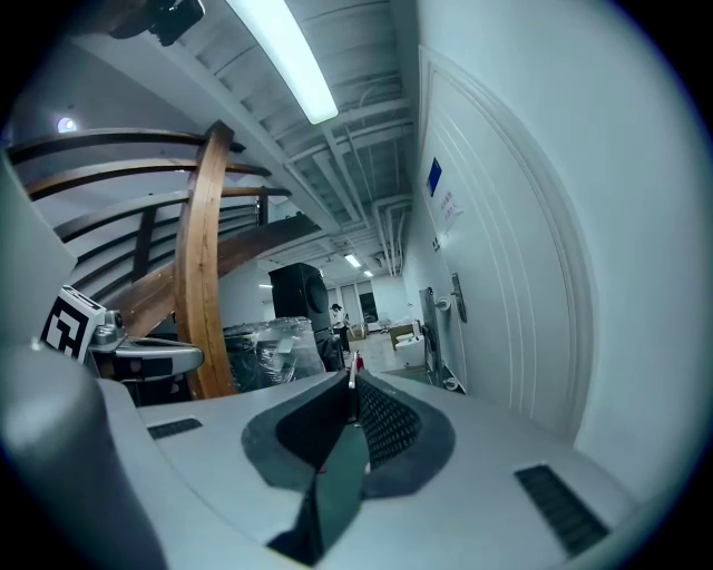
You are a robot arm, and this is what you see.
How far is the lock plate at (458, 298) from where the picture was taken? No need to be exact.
3 feet
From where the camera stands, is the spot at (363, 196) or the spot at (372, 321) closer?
The spot at (363, 196)
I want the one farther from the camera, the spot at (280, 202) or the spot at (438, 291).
The spot at (280, 202)
